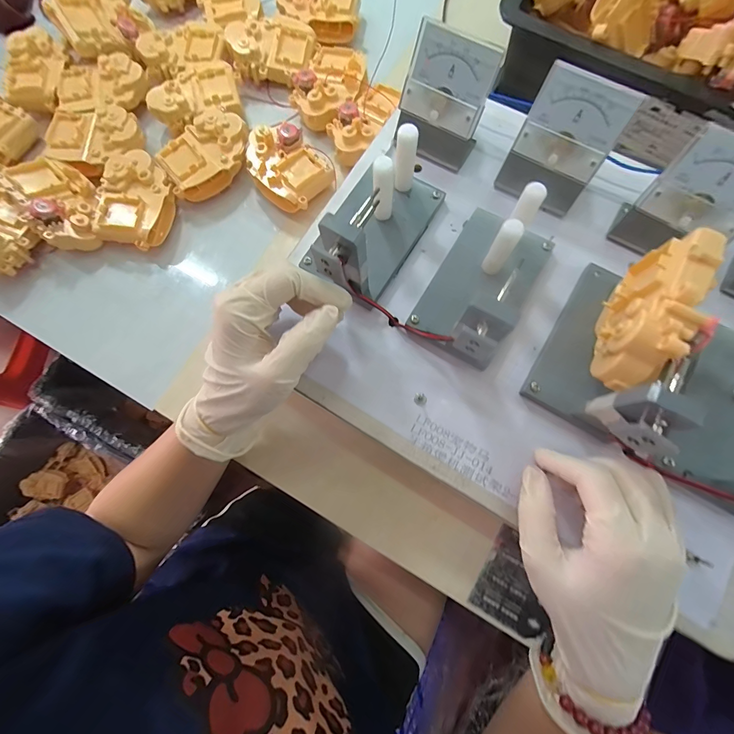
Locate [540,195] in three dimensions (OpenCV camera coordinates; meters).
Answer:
(0.117, -0.115, 0.232)

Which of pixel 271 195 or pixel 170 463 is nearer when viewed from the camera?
pixel 170 463

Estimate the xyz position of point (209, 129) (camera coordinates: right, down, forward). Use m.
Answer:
(-0.167, -0.252, 0.366)

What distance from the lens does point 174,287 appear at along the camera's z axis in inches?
14.32

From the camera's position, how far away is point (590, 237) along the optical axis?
284 mm

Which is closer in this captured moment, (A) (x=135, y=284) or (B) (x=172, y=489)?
(B) (x=172, y=489)

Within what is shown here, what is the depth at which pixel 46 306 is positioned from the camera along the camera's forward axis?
0.354 metres

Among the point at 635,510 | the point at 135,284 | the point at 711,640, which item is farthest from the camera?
the point at 135,284

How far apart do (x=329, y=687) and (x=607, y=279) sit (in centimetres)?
38.0

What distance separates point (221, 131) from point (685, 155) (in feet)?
1.328

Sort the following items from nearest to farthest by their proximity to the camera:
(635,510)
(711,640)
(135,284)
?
(635,510) → (711,640) → (135,284)

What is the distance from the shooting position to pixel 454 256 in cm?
27.6

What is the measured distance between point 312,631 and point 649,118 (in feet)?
1.913

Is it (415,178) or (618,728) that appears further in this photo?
(415,178)

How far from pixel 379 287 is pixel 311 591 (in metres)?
0.366

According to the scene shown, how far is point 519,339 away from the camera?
0.266m

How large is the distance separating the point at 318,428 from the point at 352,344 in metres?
0.100

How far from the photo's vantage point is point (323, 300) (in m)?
0.211

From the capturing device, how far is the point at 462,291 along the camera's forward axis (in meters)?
0.271

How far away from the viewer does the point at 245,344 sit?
0.672 ft

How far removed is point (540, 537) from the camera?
20.6cm

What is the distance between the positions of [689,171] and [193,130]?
444mm

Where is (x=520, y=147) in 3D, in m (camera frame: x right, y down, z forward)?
(0.117, -0.168, 0.263)
